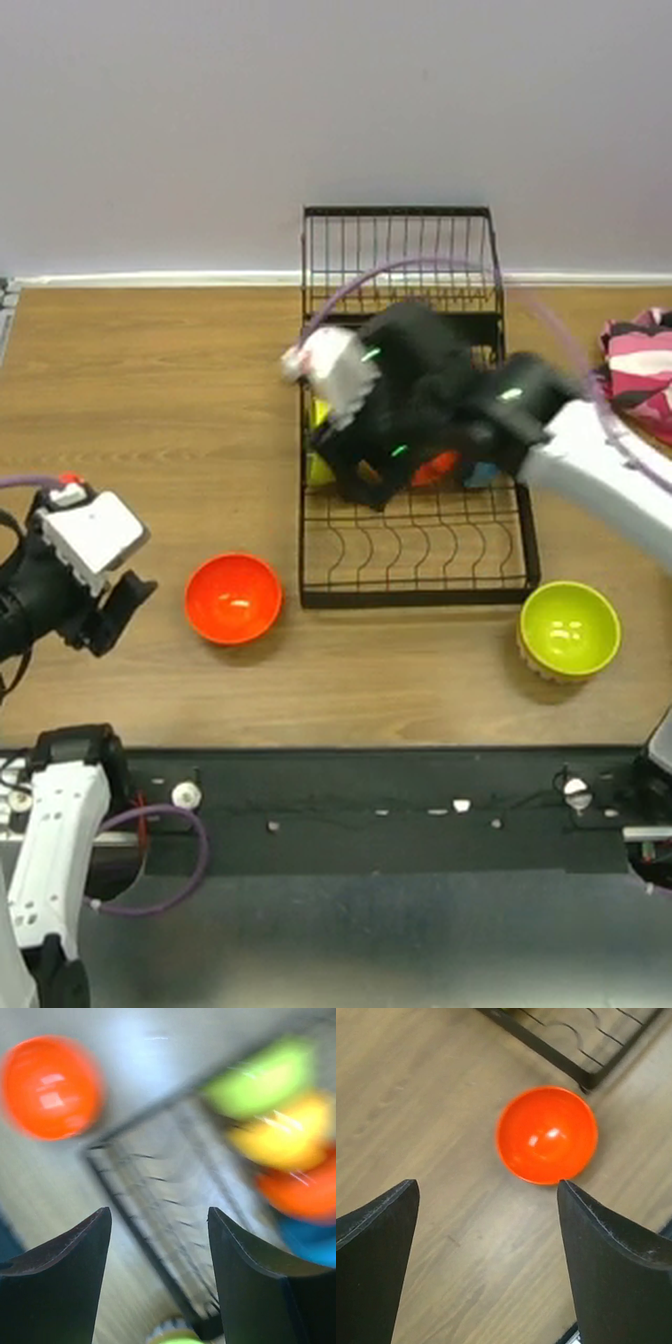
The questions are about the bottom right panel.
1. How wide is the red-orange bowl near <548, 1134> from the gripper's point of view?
0.116 metres
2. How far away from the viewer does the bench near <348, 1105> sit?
0.534 metres
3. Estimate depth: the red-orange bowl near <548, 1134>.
0.422 metres
